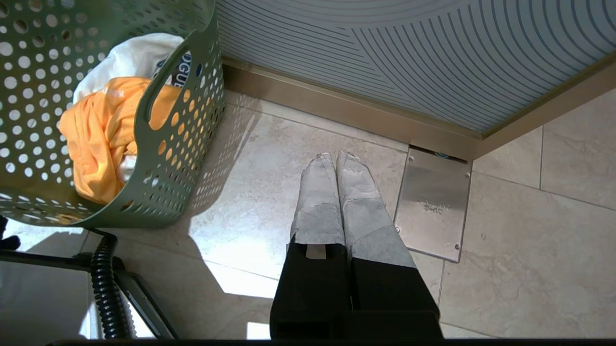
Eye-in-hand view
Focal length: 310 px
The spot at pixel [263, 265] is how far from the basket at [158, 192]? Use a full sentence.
The vector from the basket at [158, 192] to the spot at pixel [263, 265] has a length of 26.1cm.
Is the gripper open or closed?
The gripper is closed or very nearly closed, with its two fingers side by side.
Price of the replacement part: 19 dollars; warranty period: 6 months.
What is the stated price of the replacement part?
19 dollars
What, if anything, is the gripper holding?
The gripper does not appear to be holding anything.
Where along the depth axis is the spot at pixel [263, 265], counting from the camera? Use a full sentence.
The image puts the spot at pixel [263, 265] at a depth of 63.0cm.
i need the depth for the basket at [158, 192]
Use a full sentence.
Looking through the camera, the basket at [158, 192] is about 47.1cm away.
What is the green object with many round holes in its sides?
It is a perforated plastic laundry basket.
